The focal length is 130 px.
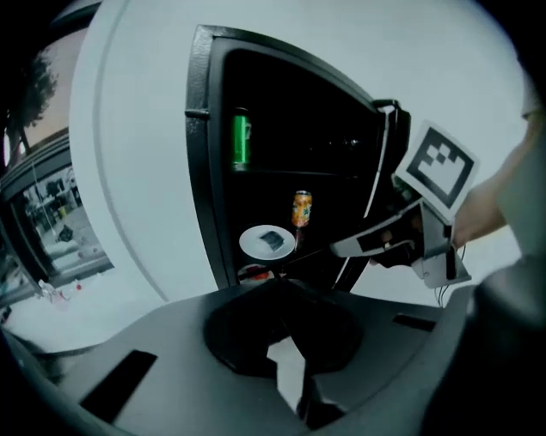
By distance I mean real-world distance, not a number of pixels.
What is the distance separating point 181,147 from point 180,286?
1.914 ft

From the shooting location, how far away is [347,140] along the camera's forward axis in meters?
0.245

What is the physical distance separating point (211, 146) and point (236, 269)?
16.7 centimetres

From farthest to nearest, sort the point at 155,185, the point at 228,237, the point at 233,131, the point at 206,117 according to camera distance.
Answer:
the point at 155,185 > the point at 233,131 > the point at 228,237 > the point at 206,117

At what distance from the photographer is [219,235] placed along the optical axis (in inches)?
5.87

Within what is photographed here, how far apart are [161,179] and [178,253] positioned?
0.942 feet

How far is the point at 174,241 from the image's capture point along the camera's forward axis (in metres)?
0.419

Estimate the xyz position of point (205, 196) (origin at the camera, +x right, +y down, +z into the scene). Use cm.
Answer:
(-6.9, -2.1, 12.3)

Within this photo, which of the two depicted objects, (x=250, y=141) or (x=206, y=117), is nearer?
(x=206, y=117)

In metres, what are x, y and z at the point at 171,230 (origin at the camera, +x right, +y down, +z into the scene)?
(-0.367, 0.046, 0.402)

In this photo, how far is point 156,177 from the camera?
31.5 cm

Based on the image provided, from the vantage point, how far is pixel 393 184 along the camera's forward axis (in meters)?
0.226

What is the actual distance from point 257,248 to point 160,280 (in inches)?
19.95

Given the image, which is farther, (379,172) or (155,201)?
(155,201)

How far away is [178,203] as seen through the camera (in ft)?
1.245

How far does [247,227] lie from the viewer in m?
0.435

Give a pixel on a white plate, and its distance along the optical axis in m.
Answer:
(267, 241), 0.321 m

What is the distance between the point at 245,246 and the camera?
0.311 metres
